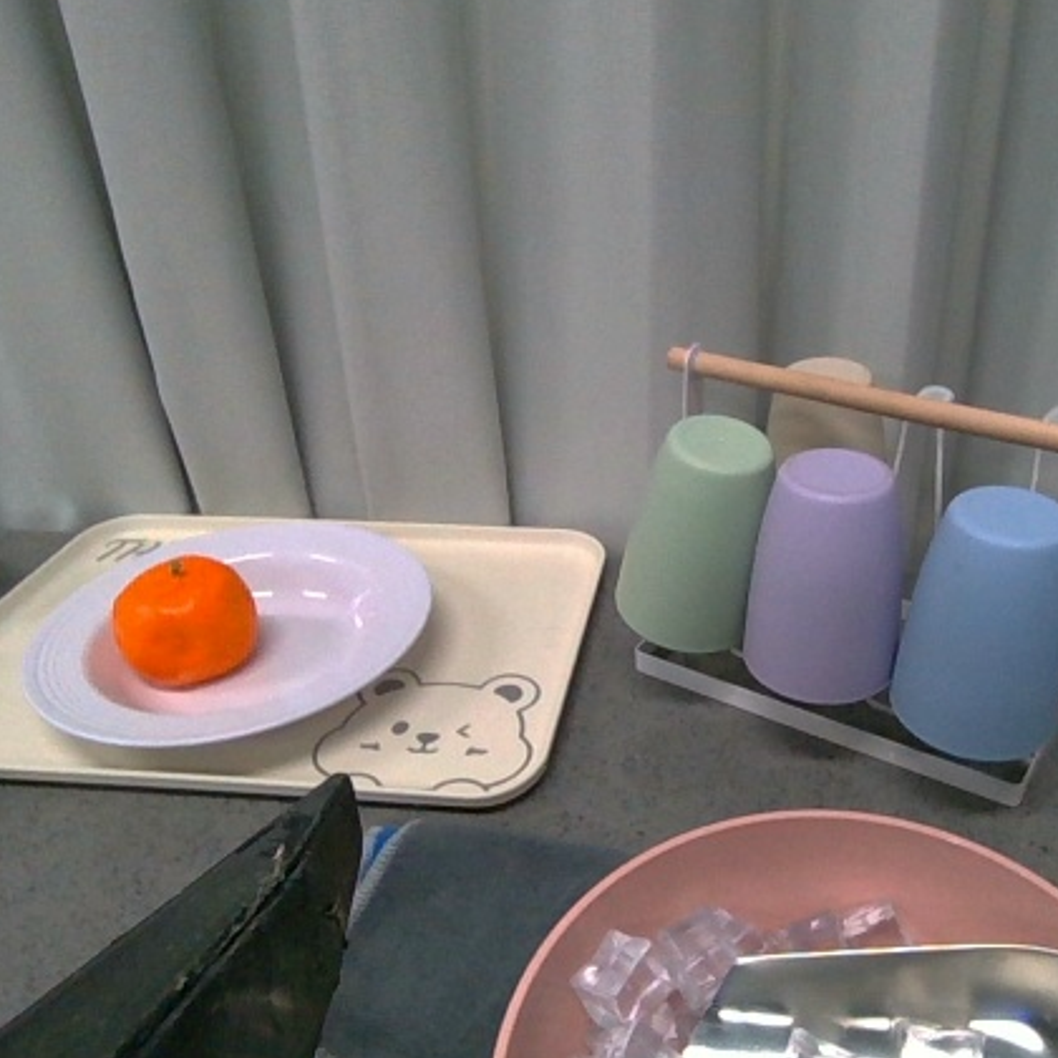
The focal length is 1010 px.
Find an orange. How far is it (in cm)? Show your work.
Location: (190, 615)
Endpoints: (157, 565), (213, 678)
Size in pixels = sqrt((213 - 157)**2 + (678 - 565)**2) = 126 px
Physical size ~ 7.2 cm
Depth = focal length * physical size / size in pixels = 1010 * 7.2 / 126 = 57.7 cm
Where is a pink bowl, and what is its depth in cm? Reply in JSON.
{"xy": [777, 867], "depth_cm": 36.1}
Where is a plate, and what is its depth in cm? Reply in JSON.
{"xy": [346, 595], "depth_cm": 65.5}
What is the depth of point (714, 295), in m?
0.622
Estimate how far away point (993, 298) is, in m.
0.642
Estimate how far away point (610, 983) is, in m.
0.323
